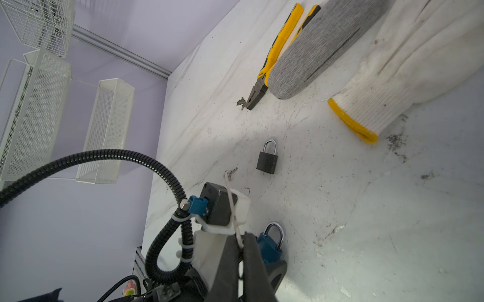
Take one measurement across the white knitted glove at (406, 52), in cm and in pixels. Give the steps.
True size ≈ 9.4 cm
Endpoints: (384, 21), (437, 96)
Apparent size = √((437 - 384)² + (96 - 21)²) = 92 px
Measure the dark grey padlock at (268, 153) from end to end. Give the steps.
True size ≈ 5.3 cm
Endpoints: (264, 171), (272, 139)
Apparent size = √((272 - 264)² + (171 - 139)²) = 33 px
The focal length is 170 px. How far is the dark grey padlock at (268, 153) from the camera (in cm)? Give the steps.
Depth = focal length × true size / apparent size = 170 × 5.3 / 33 = 27.3 cm
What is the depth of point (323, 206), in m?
0.20
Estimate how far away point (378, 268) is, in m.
0.16
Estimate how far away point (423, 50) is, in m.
0.15
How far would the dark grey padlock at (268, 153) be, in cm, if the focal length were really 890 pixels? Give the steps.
Depth = focal length × true size / apparent size = 890 × 5.3 / 33 = 142.9 cm
